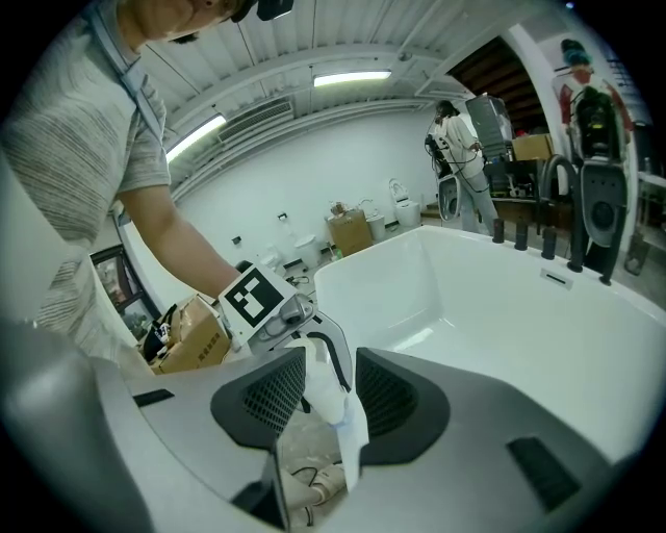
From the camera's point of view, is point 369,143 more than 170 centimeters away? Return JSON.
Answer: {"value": true}
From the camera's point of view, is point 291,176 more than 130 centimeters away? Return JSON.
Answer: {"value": true}
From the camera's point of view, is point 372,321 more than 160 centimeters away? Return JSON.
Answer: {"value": false}
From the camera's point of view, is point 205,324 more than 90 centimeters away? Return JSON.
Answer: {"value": true}
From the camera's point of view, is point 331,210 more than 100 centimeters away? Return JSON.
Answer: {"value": true}
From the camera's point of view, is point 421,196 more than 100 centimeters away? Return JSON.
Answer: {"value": true}
